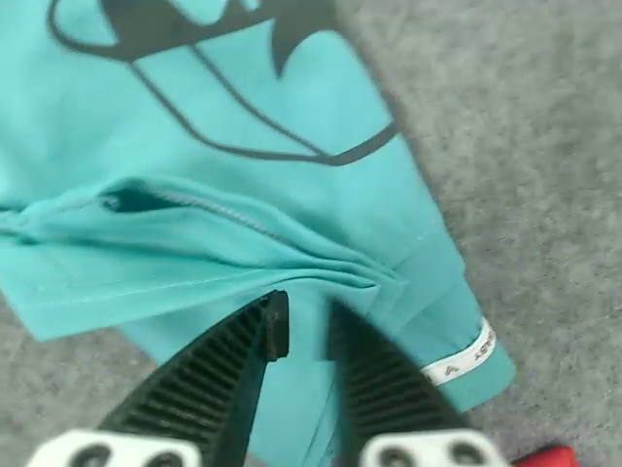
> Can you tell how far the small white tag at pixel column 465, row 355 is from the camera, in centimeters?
17
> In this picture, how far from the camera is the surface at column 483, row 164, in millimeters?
168
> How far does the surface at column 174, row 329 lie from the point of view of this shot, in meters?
0.17
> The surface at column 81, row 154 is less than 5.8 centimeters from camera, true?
No
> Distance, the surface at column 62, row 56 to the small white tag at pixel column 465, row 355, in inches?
7
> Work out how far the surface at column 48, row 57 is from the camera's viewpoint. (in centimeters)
13
